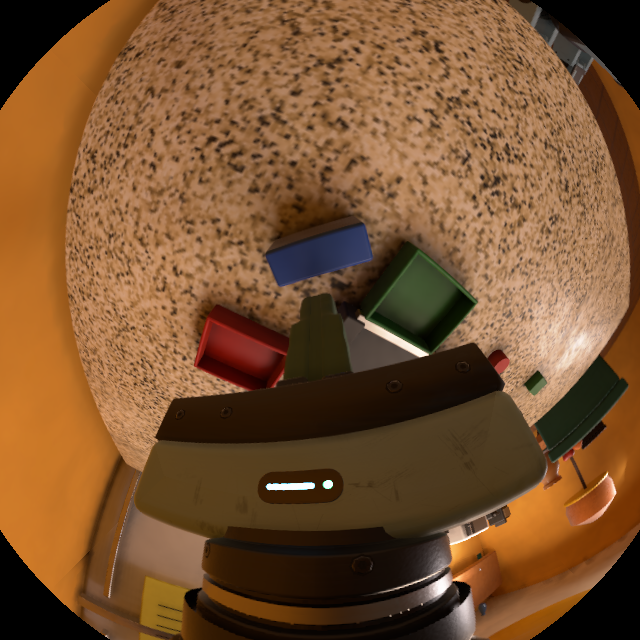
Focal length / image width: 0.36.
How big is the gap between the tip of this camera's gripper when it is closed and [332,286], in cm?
5.6

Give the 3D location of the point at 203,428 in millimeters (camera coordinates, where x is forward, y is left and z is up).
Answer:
(59, 36, -33)

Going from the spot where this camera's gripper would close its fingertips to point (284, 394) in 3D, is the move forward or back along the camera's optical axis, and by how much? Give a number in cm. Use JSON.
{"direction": "back", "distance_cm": 8.7}

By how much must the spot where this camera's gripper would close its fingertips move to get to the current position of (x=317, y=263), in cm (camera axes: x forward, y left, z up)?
(-0.2, 0.1, 3.0)

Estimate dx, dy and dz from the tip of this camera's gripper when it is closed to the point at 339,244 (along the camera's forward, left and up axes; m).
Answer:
(-0.009, -0.013, 0.041)

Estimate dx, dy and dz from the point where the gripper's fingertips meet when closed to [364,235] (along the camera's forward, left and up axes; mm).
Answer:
(-12, -29, 46)

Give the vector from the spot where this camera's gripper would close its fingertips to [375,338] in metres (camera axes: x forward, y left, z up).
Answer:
(0.064, -0.053, -0.026)

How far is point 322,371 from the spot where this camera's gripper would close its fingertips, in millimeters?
70

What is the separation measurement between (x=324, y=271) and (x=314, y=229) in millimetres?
35

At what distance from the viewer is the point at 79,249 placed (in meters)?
0.162

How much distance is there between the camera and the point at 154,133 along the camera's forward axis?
116 mm

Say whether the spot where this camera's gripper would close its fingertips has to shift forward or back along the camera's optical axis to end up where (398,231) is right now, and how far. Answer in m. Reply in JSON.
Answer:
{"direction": "forward", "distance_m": 0.023}

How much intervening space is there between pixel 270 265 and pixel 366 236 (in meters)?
0.067

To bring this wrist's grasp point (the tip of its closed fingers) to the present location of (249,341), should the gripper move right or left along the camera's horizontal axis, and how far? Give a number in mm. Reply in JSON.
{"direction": "left", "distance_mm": 72}

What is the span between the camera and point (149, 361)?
254 mm

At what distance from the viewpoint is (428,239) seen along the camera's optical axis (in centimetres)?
17.9

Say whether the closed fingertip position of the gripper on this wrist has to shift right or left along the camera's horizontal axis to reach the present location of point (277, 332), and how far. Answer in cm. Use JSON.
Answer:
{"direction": "left", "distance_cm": 4.2}

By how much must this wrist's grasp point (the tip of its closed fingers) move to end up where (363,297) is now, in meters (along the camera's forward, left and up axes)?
(0.057, -0.040, 0.013)

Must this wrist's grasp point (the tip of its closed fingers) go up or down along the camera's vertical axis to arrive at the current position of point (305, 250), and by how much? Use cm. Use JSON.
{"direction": "up", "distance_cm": 3.7}

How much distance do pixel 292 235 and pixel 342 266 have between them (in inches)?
1.93
